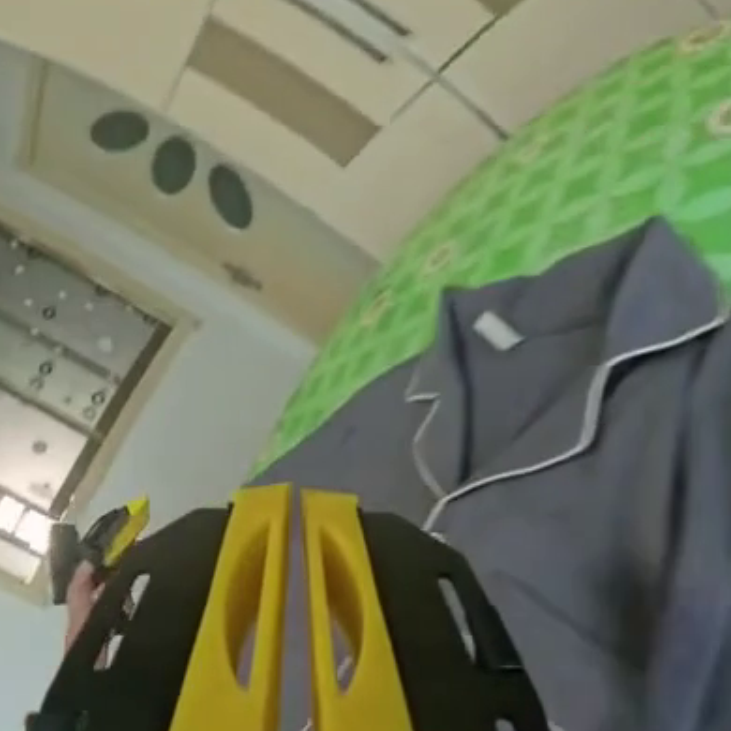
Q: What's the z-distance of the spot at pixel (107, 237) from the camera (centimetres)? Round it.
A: 253 cm
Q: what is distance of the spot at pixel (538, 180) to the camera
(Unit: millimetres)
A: 661 mm
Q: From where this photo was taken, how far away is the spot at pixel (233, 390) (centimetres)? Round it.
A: 257 cm
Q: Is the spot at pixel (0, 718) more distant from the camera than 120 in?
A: No
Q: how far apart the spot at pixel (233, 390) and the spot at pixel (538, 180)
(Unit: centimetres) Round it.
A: 212 cm
